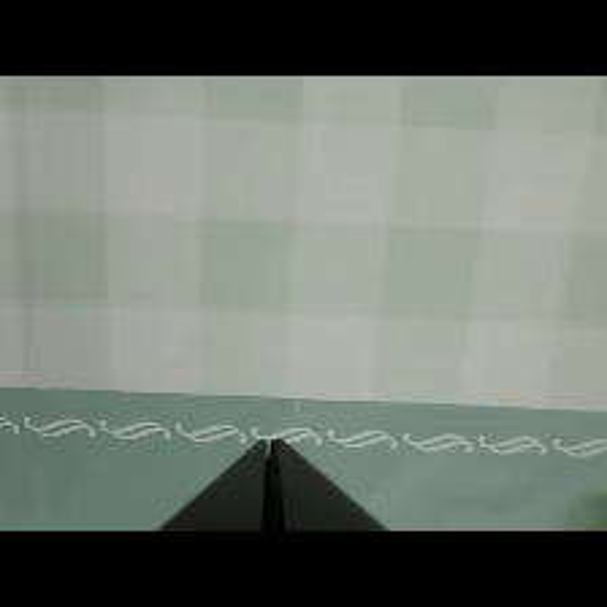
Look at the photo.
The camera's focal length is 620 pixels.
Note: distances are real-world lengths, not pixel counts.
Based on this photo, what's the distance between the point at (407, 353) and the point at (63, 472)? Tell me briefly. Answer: Just about 0.180 m.
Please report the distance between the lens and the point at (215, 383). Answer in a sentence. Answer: The camera is 0.301 m from the point at (215, 383).
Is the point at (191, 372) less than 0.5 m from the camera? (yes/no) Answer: Yes.
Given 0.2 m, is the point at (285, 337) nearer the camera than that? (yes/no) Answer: No.
